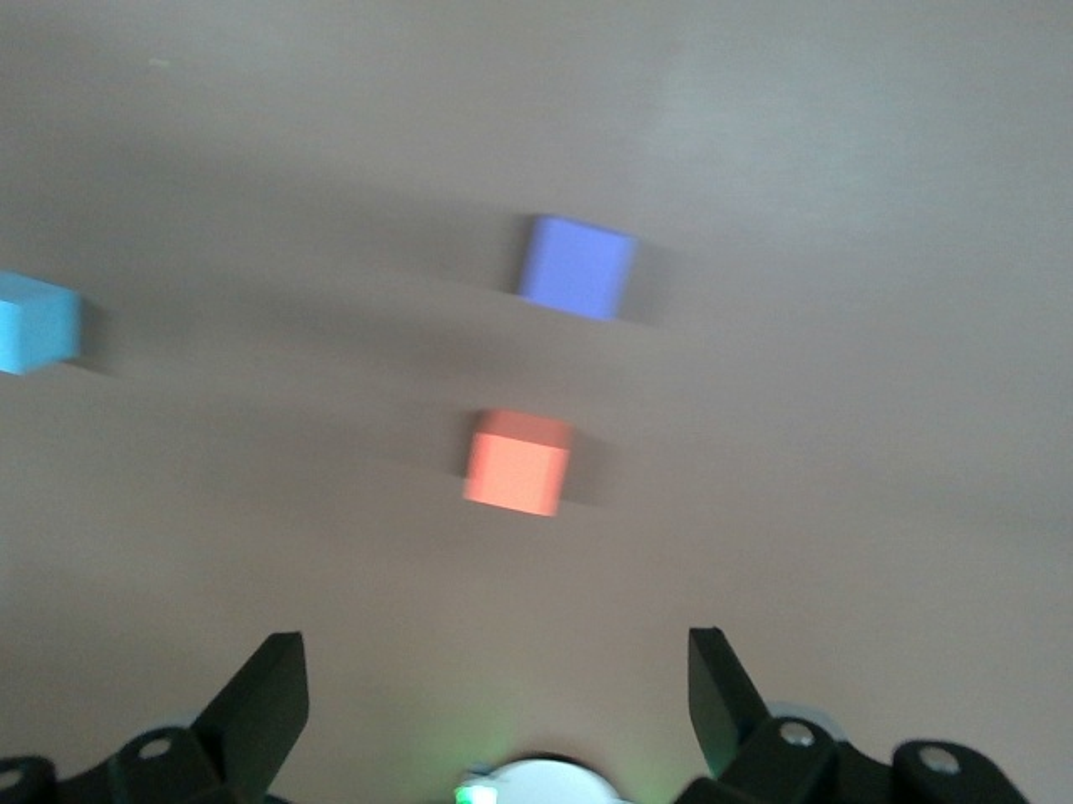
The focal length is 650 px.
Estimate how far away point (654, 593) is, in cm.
60.2
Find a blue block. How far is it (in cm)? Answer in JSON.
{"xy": [579, 260], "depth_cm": 44.5}
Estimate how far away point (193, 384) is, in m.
0.58
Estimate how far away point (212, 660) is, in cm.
68.3
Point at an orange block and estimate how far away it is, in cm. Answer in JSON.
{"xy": [520, 456], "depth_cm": 50.2}
